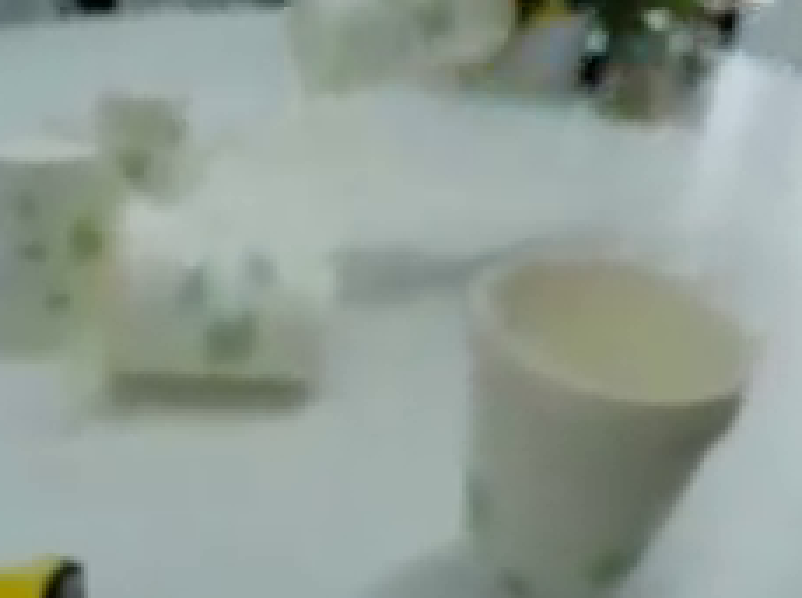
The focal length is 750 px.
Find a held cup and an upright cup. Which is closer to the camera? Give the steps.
Held cup: pixel (397, 5), depth ≈ 30.0 cm
Upright cup: pixel (600, 424), depth ≈ 15.9 cm
Compare the depths: 15.9 < 30.0
Closer to the camera: upright cup
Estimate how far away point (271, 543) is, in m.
0.215
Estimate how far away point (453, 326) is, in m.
0.358
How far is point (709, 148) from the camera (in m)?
0.790
